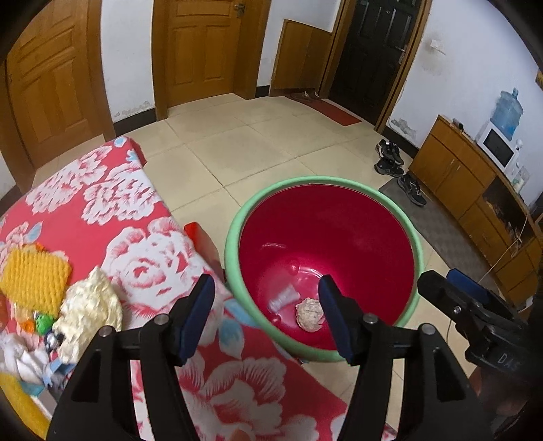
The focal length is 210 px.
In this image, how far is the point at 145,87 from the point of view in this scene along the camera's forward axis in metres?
1.061

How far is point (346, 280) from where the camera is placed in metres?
0.405

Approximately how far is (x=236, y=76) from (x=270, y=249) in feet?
6.611

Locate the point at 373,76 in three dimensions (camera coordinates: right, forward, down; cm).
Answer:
(113.6, 163.9, -161.9)

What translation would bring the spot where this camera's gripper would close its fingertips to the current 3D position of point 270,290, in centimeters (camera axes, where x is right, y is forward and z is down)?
(0.3, 29.8, 10.5)

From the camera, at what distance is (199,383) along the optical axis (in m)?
0.107

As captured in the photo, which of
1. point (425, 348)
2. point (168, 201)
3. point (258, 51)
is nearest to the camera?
point (425, 348)

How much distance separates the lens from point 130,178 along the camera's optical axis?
211mm

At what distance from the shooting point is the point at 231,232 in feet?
0.725

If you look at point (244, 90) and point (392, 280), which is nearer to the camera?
point (392, 280)

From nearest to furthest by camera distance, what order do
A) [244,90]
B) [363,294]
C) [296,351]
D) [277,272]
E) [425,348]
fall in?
[425,348] < [296,351] < [363,294] < [277,272] < [244,90]

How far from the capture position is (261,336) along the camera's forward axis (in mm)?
135

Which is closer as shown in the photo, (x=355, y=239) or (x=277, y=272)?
(x=355, y=239)

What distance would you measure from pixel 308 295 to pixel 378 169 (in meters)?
1.221

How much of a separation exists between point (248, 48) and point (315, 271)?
77.34 inches

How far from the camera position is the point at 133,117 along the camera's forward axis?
1.169m

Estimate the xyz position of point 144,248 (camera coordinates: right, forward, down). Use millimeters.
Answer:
(-112, 163, 21)

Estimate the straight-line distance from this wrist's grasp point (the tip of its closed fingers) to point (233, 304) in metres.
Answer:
0.040

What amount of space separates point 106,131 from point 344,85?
97.96 inches

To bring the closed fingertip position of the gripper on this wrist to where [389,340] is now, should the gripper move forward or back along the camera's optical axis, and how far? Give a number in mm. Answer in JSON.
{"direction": "back", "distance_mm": 72}

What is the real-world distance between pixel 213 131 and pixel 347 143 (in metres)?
1.029

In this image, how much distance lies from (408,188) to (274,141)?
0.990m

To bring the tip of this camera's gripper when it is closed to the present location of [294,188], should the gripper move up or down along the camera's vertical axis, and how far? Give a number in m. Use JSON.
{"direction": "up", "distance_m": 0.086}

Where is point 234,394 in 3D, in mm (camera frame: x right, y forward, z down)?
(-23, 106, 116)

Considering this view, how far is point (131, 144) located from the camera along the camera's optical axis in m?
0.263

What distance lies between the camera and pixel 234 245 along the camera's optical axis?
0.691ft

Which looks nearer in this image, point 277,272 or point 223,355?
point 223,355
